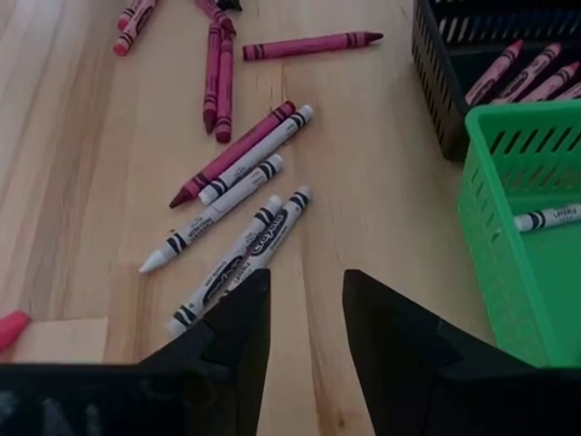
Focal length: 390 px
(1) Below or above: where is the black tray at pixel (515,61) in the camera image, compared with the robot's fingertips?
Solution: Above
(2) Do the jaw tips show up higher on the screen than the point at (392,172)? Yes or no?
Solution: No
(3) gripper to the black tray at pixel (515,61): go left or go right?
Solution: Right
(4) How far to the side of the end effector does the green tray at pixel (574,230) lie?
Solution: Right: 135 mm
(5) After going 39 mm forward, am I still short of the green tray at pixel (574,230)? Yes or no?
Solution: Yes
